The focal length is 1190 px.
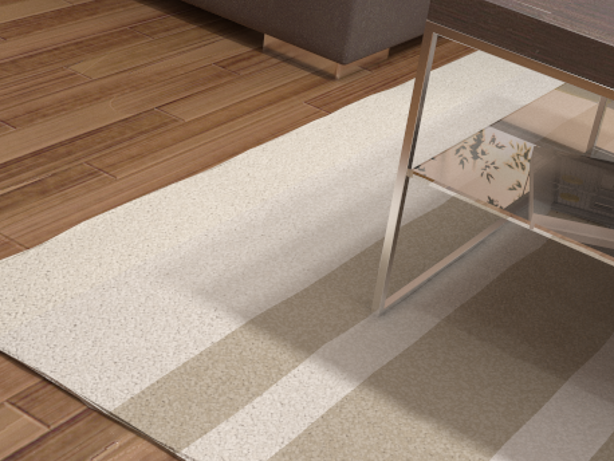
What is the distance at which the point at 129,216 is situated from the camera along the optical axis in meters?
2.07

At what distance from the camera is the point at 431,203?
227 cm

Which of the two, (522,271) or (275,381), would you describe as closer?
(275,381)

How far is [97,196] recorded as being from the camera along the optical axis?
2.14 meters

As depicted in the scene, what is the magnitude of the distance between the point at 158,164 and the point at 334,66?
64 centimetres

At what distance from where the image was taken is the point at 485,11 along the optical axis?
5.25ft

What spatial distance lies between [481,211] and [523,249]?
0.49 ft

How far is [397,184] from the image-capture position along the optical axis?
1.79 metres

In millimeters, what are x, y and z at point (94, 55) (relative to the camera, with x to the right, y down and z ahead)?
(-467, -387, 2686)

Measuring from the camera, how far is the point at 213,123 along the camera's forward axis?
2463mm

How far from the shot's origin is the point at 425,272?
2.02 metres

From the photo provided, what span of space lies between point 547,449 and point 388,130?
103 cm

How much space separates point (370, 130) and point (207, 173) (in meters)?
0.43

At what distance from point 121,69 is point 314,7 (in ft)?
1.47

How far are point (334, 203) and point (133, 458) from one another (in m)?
0.80

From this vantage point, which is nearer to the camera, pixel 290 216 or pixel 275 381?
pixel 275 381

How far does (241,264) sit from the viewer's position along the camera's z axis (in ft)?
6.50

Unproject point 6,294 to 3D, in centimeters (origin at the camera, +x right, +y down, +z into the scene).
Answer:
(-45, 10, 182)

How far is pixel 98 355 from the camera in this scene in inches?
67.6

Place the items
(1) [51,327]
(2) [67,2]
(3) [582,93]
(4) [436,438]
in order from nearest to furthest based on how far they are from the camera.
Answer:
(4) [436,438] → (1) [51,327] → (3) [582,93] → (2) [67,2]

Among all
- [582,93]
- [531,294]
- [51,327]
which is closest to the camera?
[51,327]

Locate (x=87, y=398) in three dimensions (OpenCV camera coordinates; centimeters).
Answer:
(-29, 23, 163)
